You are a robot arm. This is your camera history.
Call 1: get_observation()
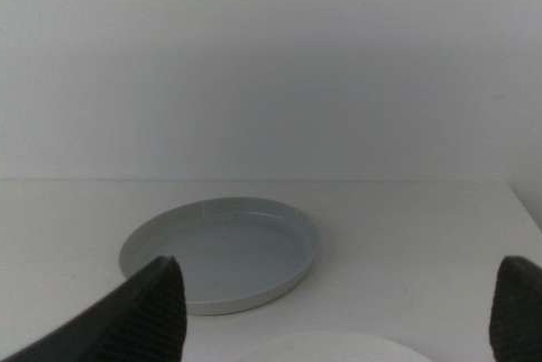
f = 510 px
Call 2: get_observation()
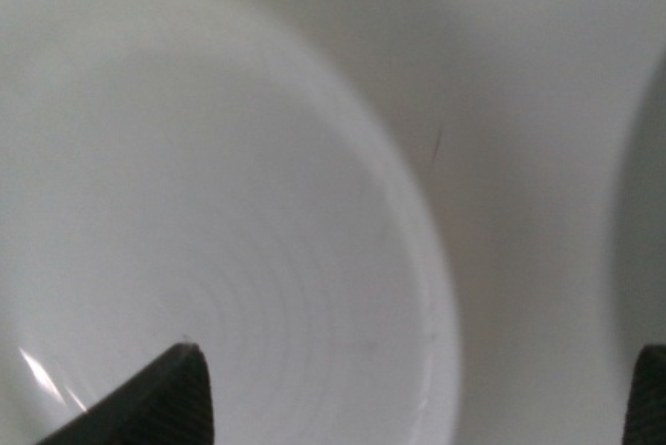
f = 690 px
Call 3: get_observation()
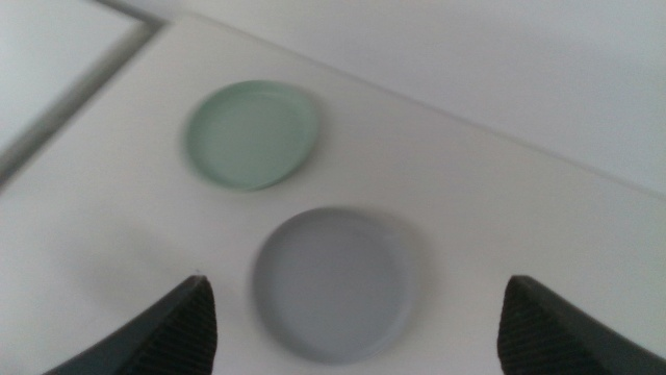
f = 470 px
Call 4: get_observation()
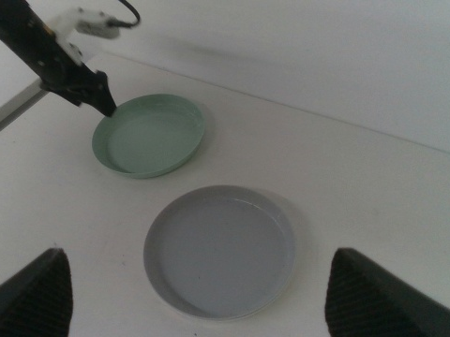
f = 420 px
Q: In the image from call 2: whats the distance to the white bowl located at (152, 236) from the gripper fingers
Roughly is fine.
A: about 11 cm
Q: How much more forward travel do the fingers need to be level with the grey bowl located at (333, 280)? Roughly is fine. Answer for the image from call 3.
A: about 36 cm
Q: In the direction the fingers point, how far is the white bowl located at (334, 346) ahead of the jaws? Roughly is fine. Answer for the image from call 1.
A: about 20 cm
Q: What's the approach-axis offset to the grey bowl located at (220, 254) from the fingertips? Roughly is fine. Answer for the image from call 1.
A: about 34 cm
